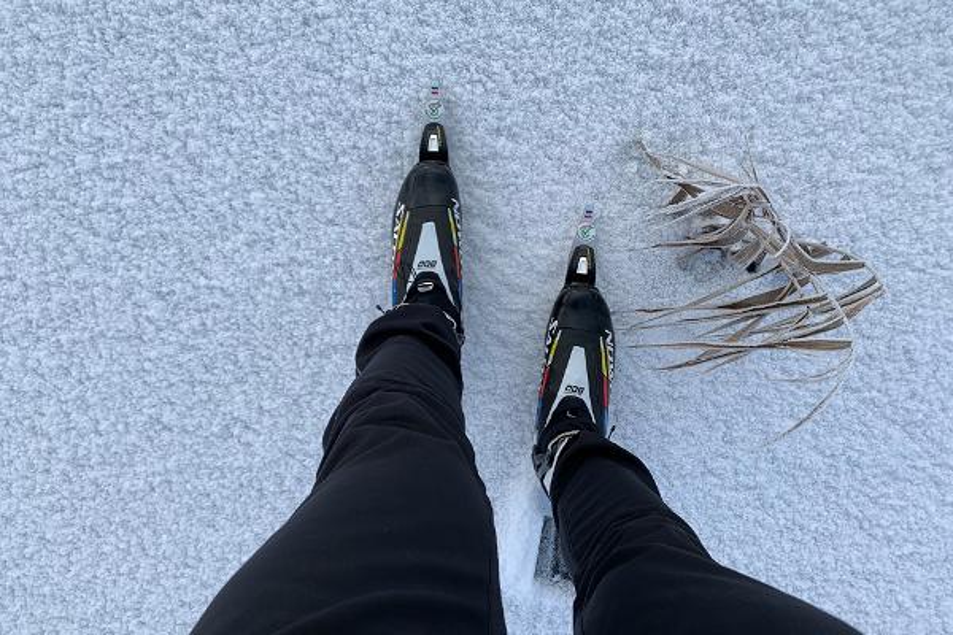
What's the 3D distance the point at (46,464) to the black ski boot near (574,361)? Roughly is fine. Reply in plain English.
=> Around 27 inches, point to point.
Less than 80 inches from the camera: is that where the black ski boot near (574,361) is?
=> yes
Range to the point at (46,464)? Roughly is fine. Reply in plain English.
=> The point at (46,464) sits about 36 inches away.
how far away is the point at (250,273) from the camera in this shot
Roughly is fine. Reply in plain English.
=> Roughly 34 inches.
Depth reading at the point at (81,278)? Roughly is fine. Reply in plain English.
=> Approximately 34 inches.
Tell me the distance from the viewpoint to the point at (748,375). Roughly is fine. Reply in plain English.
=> The camera is 35 inches from the point at (748,375).
